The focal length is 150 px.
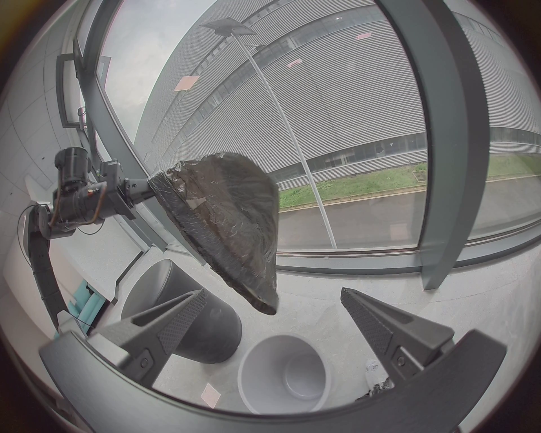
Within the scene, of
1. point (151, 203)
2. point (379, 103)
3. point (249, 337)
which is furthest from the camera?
point (151, 203)

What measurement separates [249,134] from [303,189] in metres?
0.27

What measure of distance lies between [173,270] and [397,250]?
866 mm

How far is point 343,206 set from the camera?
0.49 m

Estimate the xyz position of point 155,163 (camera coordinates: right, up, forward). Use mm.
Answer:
(-764, 361, 786)

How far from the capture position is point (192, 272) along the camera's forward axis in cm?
120.5

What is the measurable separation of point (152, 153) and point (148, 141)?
3.25 inches

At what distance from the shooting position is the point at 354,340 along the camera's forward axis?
0.37 m

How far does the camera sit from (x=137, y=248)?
2.71 m

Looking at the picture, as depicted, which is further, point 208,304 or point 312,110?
point 208,304

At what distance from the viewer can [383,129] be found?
283 millimetres

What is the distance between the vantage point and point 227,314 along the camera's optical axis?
22.09 inches

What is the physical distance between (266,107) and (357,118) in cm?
25.7

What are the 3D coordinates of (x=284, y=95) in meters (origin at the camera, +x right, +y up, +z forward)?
(0.040, 0.334, 0.331)

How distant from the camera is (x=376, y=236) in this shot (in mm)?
501

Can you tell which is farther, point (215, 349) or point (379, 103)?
point (215, 349)

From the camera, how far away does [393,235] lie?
460 millimetres

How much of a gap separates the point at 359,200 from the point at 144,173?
129.7cm

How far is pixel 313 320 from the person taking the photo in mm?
498

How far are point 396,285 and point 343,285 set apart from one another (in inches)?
8.76

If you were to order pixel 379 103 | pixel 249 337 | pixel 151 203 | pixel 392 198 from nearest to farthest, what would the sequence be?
pixel 379 103
pixel 392 198
pixel 249 337
pixel 151 203

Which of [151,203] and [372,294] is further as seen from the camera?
[151,203]

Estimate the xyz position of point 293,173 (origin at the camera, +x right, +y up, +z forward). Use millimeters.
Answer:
(80, 151, 488)
